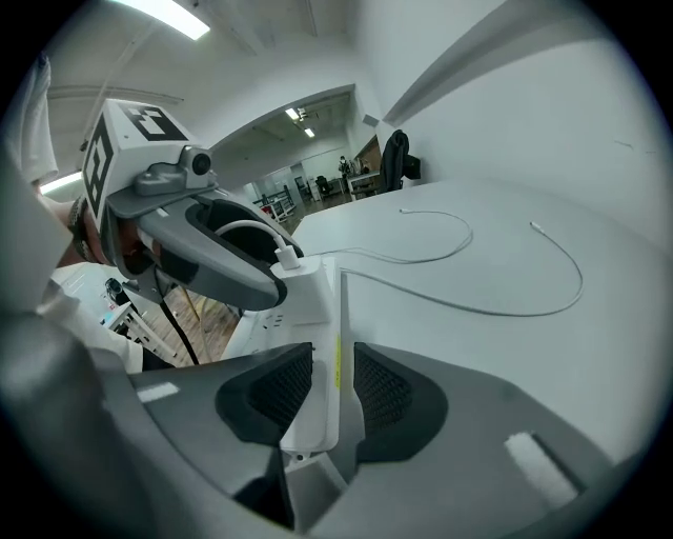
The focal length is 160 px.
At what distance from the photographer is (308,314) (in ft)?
0.452

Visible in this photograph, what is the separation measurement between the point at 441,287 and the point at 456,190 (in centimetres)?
57.9

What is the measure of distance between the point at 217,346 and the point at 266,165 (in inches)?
216.49

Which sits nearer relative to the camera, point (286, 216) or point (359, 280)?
point (359, 280)

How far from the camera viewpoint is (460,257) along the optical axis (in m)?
0.189

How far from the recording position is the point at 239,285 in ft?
0.261

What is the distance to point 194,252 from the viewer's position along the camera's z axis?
0.066 meters

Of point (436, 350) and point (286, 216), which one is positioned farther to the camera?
point (286, 216)

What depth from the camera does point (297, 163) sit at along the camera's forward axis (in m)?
4.896

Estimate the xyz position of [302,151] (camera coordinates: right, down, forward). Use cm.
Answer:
(-124.7, -396.2, 464.9)

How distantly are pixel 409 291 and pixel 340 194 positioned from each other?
6.185 metres

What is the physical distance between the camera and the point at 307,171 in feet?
16.563

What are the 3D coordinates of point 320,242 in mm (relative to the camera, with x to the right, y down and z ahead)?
(-47, -60, 394)

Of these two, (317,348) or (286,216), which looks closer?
(317,348)

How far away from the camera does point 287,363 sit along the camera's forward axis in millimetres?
78

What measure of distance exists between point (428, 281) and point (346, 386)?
0.471ft

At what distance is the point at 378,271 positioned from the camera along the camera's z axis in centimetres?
22.2

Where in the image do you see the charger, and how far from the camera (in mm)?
(296, 272), 113 mm
